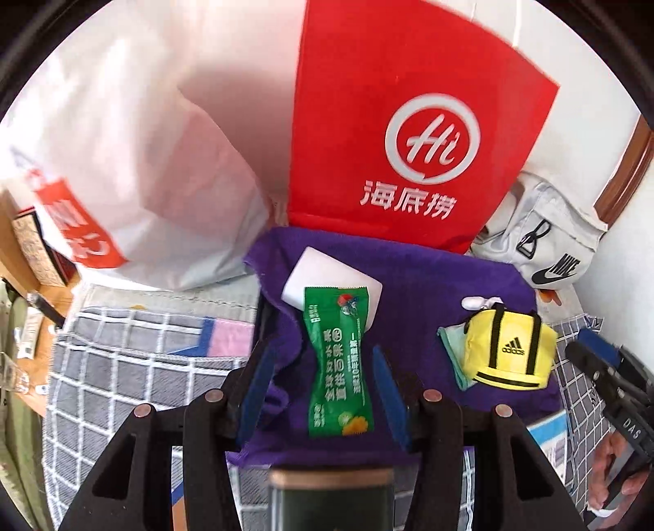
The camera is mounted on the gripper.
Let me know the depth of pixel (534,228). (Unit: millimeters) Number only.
242
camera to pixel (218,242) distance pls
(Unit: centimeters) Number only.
19.8
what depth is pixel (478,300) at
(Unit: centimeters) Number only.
26.4
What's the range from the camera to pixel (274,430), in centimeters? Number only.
16.1
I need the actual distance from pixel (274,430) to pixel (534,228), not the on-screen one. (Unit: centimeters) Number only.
37.8
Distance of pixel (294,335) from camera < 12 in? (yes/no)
yes
